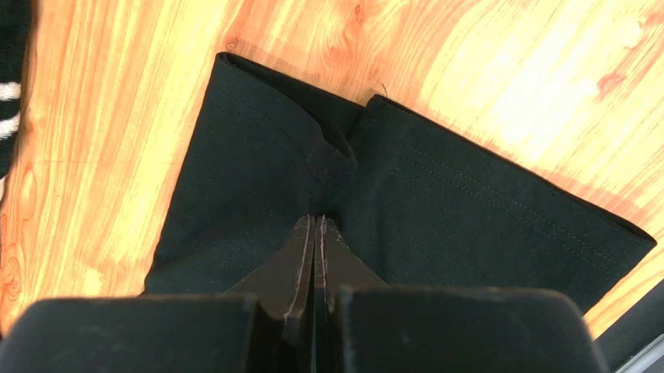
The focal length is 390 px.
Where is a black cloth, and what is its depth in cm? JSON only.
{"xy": [452, 218], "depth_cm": 20.5}
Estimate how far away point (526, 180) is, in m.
0.192
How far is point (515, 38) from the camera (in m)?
0.180
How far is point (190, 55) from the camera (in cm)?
21.9
